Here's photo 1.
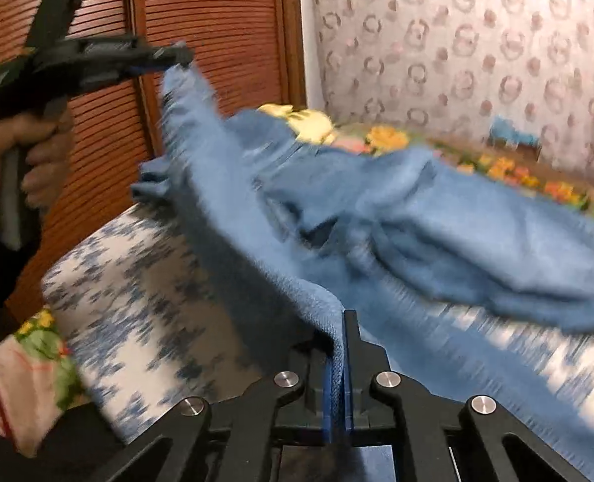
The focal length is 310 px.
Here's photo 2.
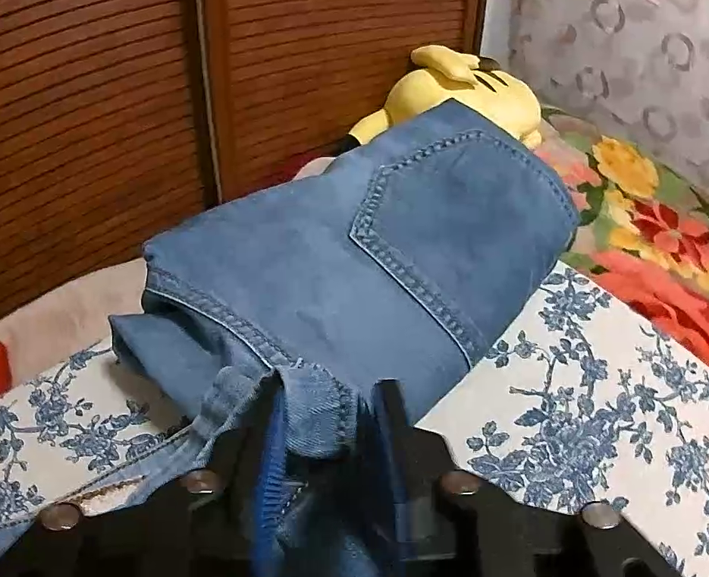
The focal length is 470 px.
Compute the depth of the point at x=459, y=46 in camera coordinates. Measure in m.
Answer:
0.955
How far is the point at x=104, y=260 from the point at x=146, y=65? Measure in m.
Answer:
0.304
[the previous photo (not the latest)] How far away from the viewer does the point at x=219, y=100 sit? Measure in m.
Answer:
1.053
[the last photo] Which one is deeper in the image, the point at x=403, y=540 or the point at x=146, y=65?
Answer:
point at x=146, y=65
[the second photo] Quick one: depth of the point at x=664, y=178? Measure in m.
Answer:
1.020
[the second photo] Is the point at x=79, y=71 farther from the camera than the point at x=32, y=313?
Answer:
no
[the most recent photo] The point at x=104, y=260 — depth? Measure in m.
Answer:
0.658
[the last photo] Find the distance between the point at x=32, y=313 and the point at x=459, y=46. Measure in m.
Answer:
1.003
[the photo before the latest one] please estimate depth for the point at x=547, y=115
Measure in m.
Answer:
1.314
